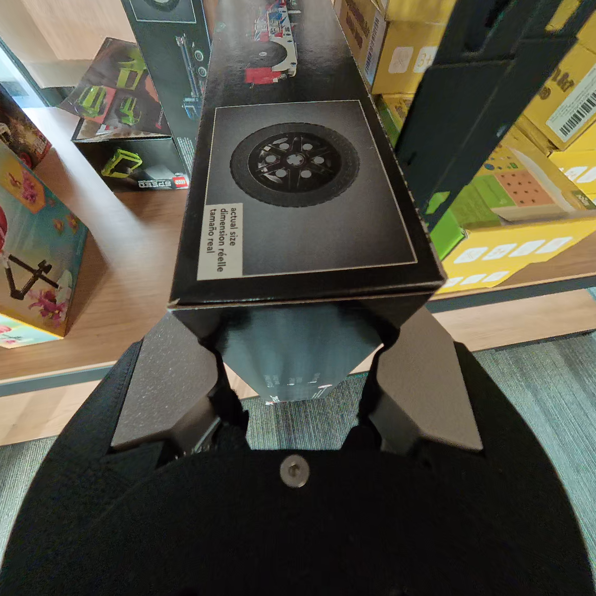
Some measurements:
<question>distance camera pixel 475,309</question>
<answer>about 0.984 m</answer>
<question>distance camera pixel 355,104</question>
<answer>about 0.097 m</answer>
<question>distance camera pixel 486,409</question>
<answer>about 0.065 m</answer>
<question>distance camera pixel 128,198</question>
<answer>about 0.435 m</answer>
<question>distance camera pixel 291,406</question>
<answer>about 0.903 m</answer>
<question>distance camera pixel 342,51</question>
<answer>about 0.117 m</answer>
